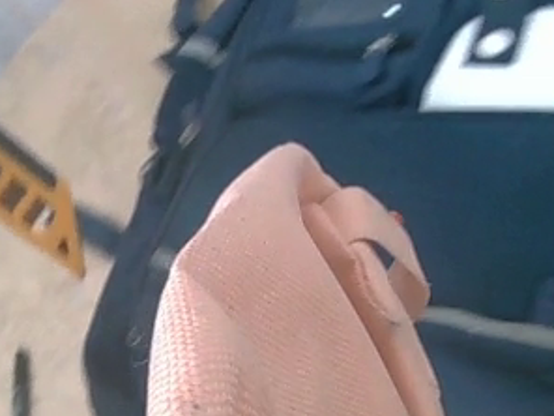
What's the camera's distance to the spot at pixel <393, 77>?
Somewhere near 39.8 cm.
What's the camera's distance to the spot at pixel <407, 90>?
Somewhere near 39.4 cm.
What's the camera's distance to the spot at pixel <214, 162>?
Somewhere near 43.1 cm.
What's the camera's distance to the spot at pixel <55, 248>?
Somewhere near 26.1 cm.
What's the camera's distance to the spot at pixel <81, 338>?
Somewhere near 49.6 cm.
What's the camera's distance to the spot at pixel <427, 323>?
Somewhere near 30.4 cm.
